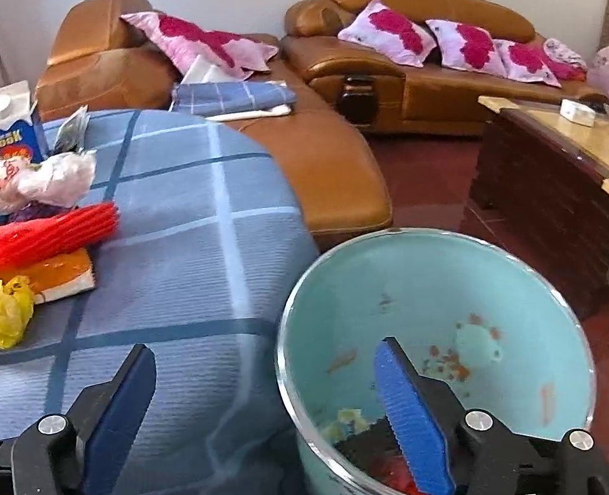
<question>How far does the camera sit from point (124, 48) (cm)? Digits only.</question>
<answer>110.0</answer>
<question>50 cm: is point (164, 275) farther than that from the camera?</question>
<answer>no</answer>
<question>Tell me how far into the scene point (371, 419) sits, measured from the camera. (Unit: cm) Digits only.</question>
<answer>37.4</answer>
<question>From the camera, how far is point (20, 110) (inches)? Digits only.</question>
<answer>13.2</answer>
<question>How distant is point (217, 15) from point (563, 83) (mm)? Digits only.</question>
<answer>2412</answer>
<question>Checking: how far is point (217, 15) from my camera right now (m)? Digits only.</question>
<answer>2.171</answer>
